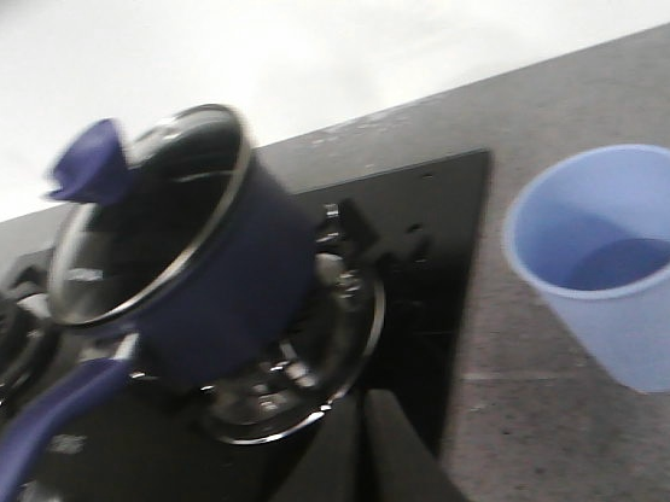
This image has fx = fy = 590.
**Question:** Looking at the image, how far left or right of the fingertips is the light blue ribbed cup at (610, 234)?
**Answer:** right by 12.1 cm

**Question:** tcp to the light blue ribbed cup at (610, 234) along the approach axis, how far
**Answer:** approximately 19.3 cm

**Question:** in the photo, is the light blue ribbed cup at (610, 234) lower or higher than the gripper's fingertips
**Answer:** higher

